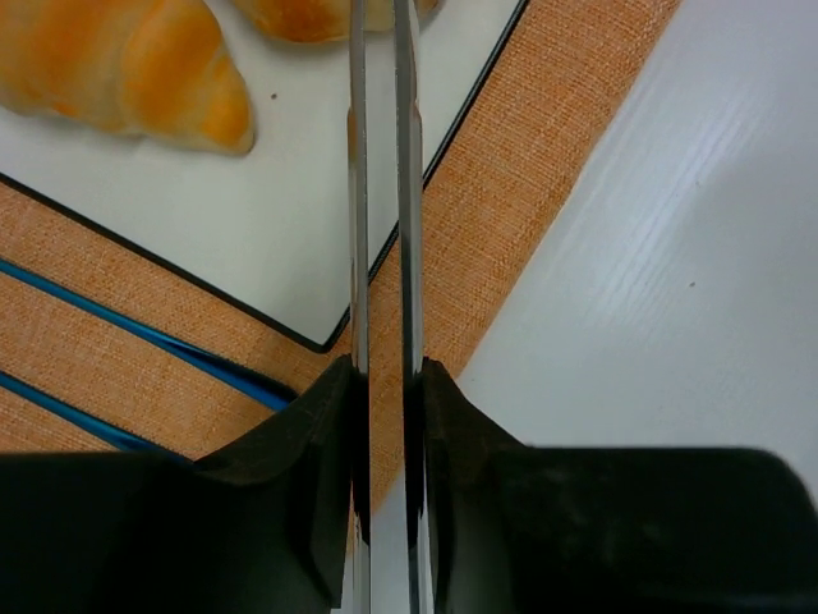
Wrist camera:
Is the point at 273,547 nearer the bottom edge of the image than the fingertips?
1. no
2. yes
2.

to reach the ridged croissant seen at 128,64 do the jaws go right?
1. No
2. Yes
1.

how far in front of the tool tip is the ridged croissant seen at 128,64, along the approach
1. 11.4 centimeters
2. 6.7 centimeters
2.

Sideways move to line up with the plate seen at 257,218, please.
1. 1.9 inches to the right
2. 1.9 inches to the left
2.

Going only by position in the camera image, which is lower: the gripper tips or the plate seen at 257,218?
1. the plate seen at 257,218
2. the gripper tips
2.

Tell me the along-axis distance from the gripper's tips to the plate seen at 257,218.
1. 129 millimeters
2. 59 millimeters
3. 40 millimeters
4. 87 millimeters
2.

